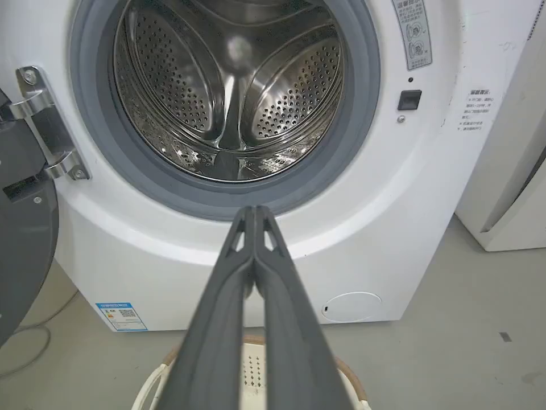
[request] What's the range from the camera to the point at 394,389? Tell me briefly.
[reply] About 51.8 cm from the camera.
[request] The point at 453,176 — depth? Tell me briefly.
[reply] Looks like 36.2 cm.
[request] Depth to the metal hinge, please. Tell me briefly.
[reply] The depth is 30.5 cm.
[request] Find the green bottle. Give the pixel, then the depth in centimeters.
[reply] No green bottle in view, so I can't say.
